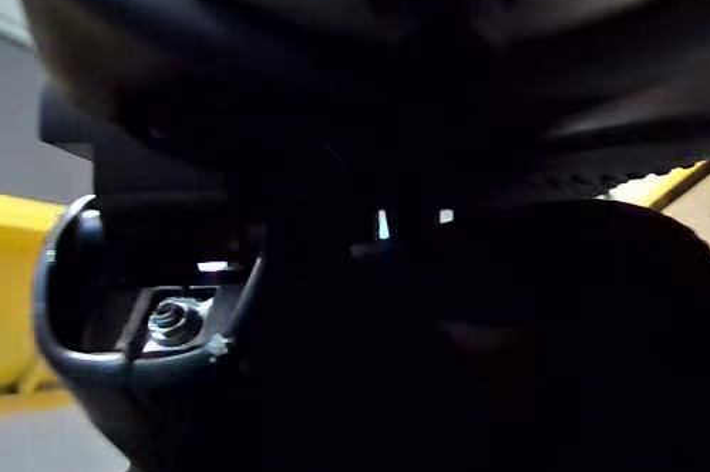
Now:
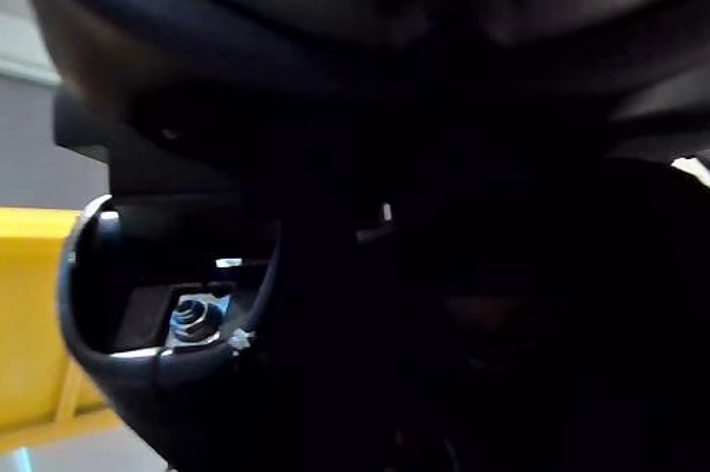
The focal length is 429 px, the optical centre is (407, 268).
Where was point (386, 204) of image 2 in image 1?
moved
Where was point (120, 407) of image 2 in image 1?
on the gripper
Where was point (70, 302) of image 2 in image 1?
on the gripper
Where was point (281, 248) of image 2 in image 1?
on the gripper
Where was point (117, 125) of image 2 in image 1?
on the gripper
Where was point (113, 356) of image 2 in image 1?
on the gripper
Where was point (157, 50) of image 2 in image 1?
on the gripper
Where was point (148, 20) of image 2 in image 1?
on the gripper
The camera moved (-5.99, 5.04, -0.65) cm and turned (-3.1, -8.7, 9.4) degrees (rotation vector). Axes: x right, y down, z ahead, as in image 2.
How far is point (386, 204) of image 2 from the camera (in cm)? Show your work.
In image 1: it moved, so can't triangulate
Depth: about 6.7 cm
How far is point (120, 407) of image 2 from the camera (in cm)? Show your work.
In image 1: it moves with the camera, so can't triangulate
Depth: about 5.9 cm
